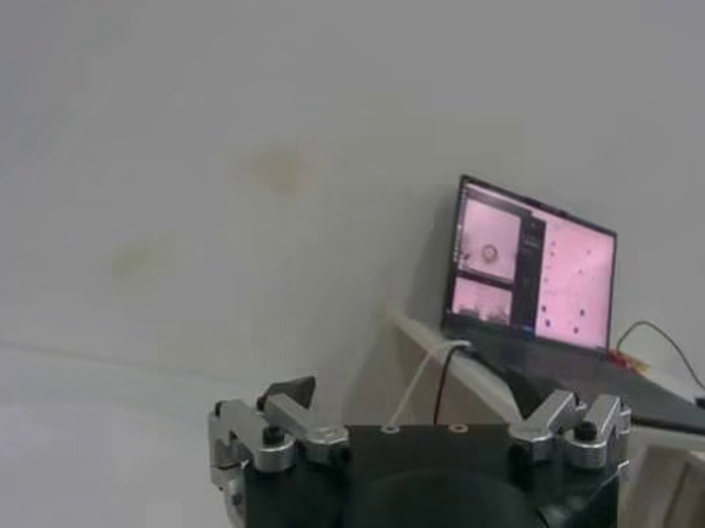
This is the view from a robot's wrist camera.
Depth reading at the point at (273, 124) in cm? Number only. -> 68.9
What depth does the camera see the point at (195, 269) at in cm? Number only. -> 68.7
Is the point at (675, 386) more than 63 centimetres from where the picture was taken? Yes or no? -> Yes
Depth-wise, the point at (510, 215) or the point at (632, 300): which comes first? -> point at (510, 215)
From the camera, how far is the point at (494, 35) in cm? Number only. -> 76.7
What's the camera depth reading for the point at (270, 359) in cm? Number only. -> 73.9
